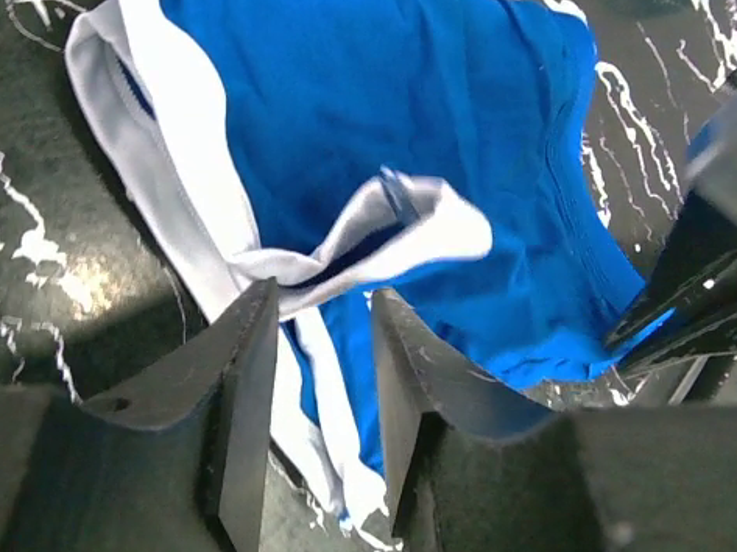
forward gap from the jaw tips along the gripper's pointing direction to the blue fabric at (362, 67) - 9 centimeters.
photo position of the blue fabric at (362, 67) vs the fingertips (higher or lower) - Higher.
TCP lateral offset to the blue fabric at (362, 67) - Right 1 centimeter.
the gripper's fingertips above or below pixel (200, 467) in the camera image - Above.
